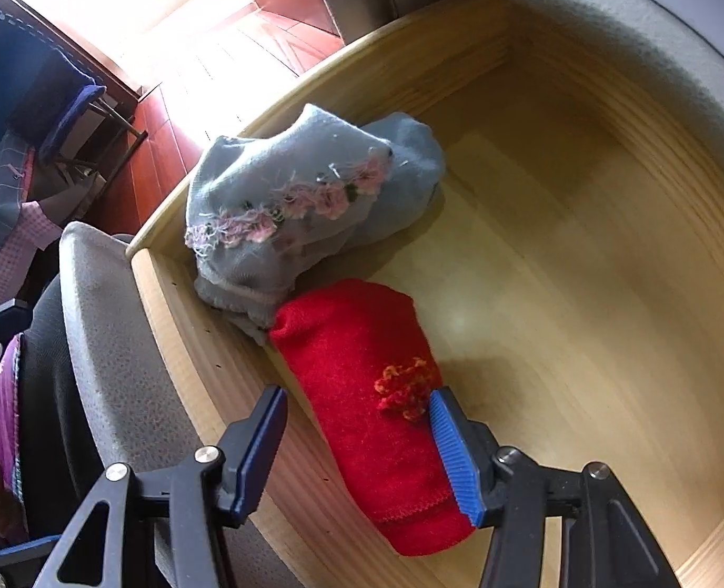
Prompt: Am I right that the drawer at x=600, y=257 is closer to the camera than the spot at pixel x=550, y=99, or not?
Response: Yes.

Prompt: How far away does the spot at pixel x=598, y=397 sit from the point where this was shot? Answer in a sentence.
Response: The depth of the spot at pixel x=598, y=397 is 11.3 centimetres.

Prompt: How much distance separates the camera from the pale blue garment at x=310, y=200? Answer in a sentence.
Response: The camera's distance to the pale blue garment at x=310, y=200 comes out to 12.2 centimetres.

Prompt: Give the 3D distance separating the red garment at x=379, y=389 and the spot at pixel x=121, y=323. Answer in a sentence.
Response: From the red garment at x=379, y=389 to the spot at pixel x=121, y=323 it is 11.8 centimetres.

Prompt: At what distance from the camera does the red garment at x=379, y=389 appear? Answer in a sentence.
Response: From where the picture was taken, the red garment at x=379, y=389 is about 11.0 centimetres away.

Prompt: If I'm looking through this camera, how far away is the spot at pixel x=200, y=245? Answer in a sentence.
Response: From where the picture was taken, the spot at pixel x=200, y=245 is about 12.5 centimetres away.

